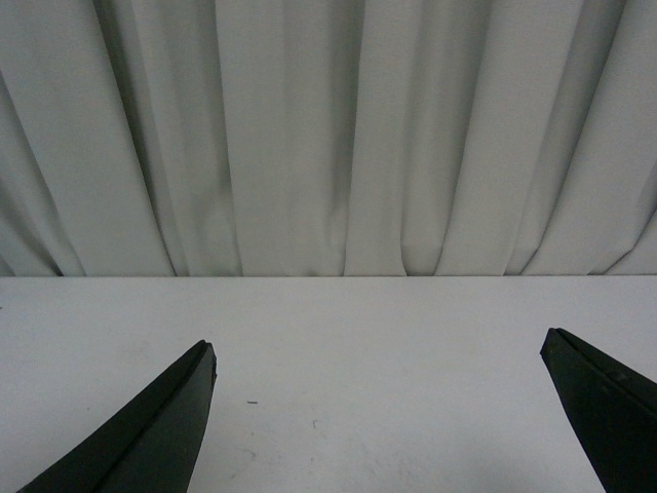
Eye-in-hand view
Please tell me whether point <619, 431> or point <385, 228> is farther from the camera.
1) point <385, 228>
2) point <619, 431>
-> 1)
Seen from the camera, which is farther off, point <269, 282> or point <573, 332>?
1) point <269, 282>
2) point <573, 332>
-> 1)
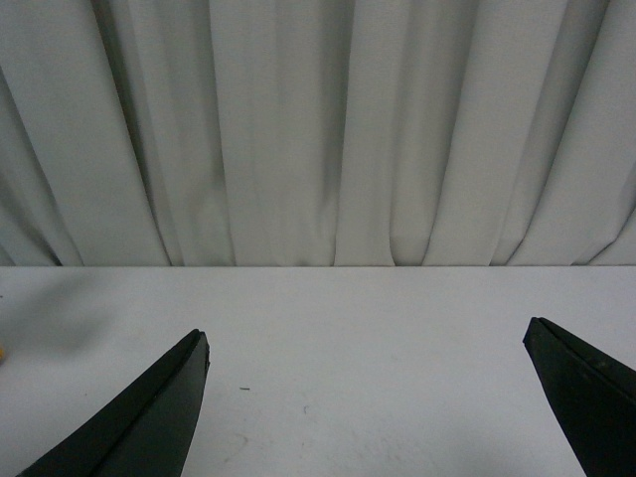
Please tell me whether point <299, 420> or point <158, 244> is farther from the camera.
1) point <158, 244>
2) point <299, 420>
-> 1)
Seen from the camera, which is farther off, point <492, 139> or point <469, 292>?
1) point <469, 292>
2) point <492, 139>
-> 1)
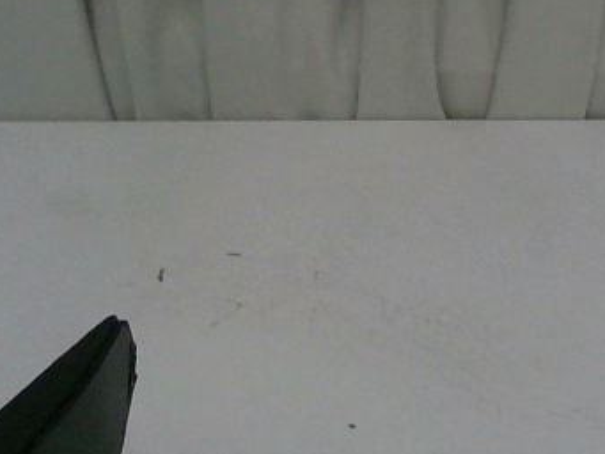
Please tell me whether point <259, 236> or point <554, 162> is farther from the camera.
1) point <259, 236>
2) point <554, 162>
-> 2)
